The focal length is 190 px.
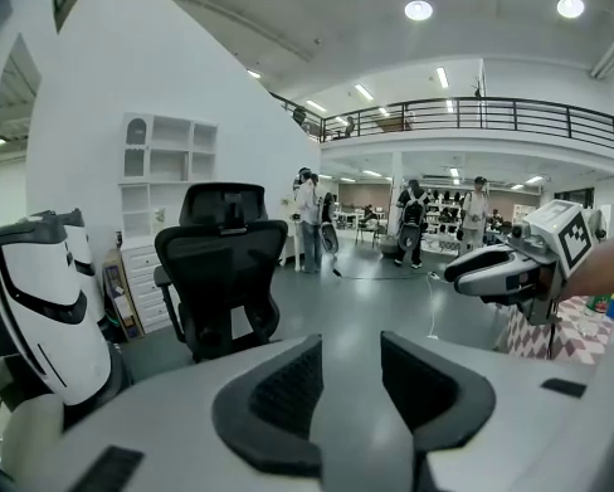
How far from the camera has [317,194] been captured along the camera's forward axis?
8.207 feet

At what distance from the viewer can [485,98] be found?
2.352 meters

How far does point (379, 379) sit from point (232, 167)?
8.516 ft

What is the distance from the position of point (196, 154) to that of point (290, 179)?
153.0 centimetres

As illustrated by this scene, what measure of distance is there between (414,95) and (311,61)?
398.2cm

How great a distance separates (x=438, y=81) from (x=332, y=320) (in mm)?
8063

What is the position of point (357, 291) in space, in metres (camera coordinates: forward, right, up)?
(2.340, 0.638, -0.590)

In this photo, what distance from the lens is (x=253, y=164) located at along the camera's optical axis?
2.479 meters

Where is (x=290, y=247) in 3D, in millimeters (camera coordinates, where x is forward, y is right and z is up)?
(3349, -298, -23)

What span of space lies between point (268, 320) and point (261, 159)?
226.6 cm

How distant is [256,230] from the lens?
76.0cm

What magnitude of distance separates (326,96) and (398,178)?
5564 mm

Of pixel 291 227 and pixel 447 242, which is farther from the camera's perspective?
pixel 447 242

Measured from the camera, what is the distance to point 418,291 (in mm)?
2204

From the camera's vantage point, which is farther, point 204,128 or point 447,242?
point 447,242

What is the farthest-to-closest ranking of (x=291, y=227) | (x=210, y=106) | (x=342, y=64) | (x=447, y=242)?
(x=342, y=64) → (x=447, y=242) → (x=291, y=227) → (x=210, y=106)

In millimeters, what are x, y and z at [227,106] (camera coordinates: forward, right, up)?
(1980, -1051, 1671)

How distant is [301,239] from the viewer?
115.79 inches

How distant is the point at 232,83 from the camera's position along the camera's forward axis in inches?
76.74

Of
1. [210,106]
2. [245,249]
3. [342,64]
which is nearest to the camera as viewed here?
[245,249]

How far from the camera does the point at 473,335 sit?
123.9 centimetres

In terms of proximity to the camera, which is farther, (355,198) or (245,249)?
(355,198)

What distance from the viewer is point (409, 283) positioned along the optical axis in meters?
2.426
